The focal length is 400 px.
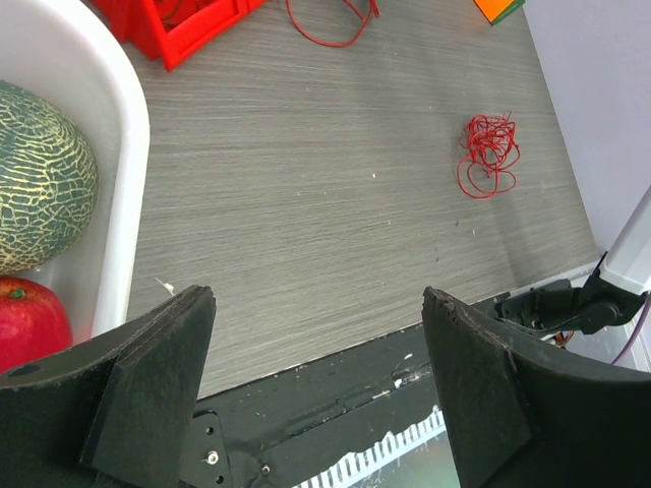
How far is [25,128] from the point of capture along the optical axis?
0.216m

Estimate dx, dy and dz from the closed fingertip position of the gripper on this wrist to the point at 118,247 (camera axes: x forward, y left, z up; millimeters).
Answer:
(55, 104, 18)

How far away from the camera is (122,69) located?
21.9 centimetres

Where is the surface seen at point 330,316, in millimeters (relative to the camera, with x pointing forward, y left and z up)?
(424, -4, -75)

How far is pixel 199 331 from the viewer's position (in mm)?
131

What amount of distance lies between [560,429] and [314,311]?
35.8cm

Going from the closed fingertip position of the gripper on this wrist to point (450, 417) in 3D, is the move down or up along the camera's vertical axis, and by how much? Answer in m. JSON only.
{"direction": "down", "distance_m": 0.032}

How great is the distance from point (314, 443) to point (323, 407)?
0.112 feet

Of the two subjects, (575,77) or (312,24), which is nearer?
(312,24)

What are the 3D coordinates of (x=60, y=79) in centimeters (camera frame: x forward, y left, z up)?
(24.0, 16.2, 10.1)

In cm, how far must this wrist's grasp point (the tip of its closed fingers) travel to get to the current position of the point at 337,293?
28.7

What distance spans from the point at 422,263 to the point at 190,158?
0.303 meters

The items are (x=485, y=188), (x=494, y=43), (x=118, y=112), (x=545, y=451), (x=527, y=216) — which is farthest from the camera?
(x=494, y=43)

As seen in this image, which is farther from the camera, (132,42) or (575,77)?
(575,77)

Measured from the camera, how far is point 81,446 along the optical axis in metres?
0.067

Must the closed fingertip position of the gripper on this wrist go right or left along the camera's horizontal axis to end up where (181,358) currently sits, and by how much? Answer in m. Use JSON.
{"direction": "left", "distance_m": 0.038}

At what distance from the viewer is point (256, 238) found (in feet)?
1.307

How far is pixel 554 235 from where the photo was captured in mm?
694

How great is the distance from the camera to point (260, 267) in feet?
1.292

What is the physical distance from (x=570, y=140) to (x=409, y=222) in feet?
1.701

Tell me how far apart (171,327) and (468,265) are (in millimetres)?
510

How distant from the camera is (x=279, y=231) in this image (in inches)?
16.27

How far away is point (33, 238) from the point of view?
222mm

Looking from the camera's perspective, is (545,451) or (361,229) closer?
(545,451)

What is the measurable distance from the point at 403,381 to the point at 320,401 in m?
0.110

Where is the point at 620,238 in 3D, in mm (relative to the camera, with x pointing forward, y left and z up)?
(463, -346, 9)

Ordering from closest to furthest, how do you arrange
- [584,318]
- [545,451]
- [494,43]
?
[545,451]
[584,318]
[494,43]
